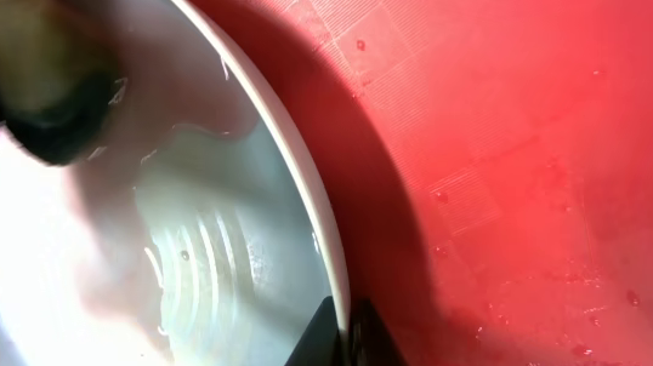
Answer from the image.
The distance from the camera to the surface at (228, 287) exceeds that to the surface at (596, 152) by 1.8 inches.
The distance from the camera to the surface at (117, 296) exceeds that to the surface at (450, 29) by 2.5 inches.
The distance from the camera to the surface at (152, 253) exceeds that to the red tray floor at (545, 136) by 2.1 inches.
The distance from the camera to the surface at (233, 28) exceeds that to the surface at (632, 33) by 1.3 inches.
The 3D distance between the surface at (228, 287) and the red tray floor at (545, 136) comes to 3.5 inches.
